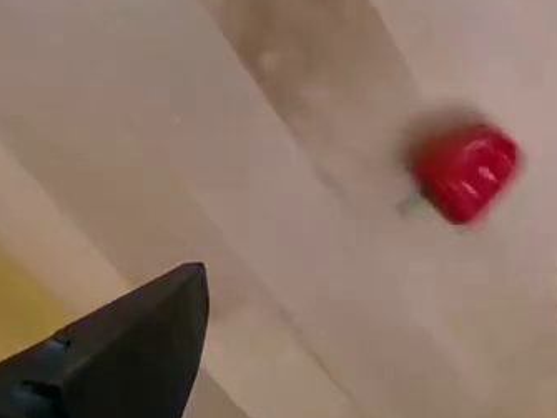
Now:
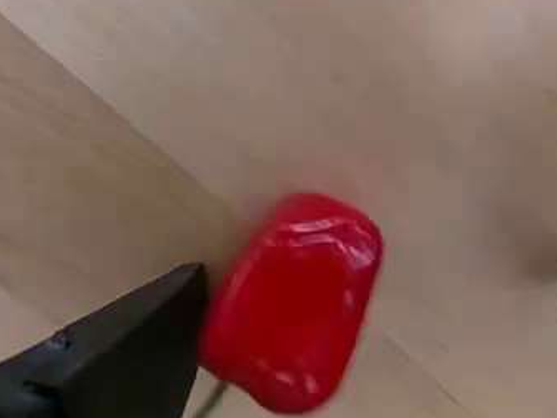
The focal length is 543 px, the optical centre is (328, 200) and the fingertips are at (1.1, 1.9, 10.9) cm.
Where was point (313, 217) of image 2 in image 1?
[484, 133]
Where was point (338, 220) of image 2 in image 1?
[495, 138]
